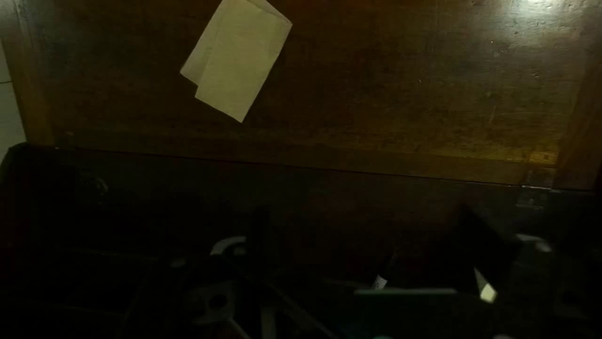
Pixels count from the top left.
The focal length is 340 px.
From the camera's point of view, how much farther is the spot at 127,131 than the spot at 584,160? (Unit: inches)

approx. 4.5in

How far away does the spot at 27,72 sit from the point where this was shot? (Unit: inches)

approx. 23.6in

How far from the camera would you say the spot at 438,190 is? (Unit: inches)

approx. 21.7in

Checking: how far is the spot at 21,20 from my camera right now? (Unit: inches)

approx. 22.1in

